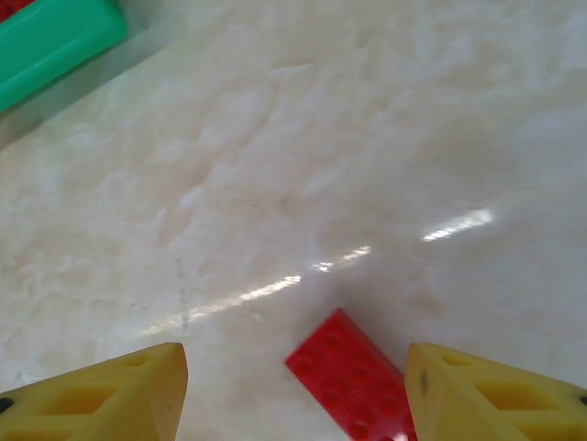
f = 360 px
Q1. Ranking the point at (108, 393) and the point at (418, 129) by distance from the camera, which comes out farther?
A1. The point at (418, 129)

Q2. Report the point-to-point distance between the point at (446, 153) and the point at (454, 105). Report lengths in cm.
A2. 2.2 cm

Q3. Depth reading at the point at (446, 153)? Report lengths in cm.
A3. 16.2 cm

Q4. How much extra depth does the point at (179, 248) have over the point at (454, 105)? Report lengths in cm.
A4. 3.2 cm

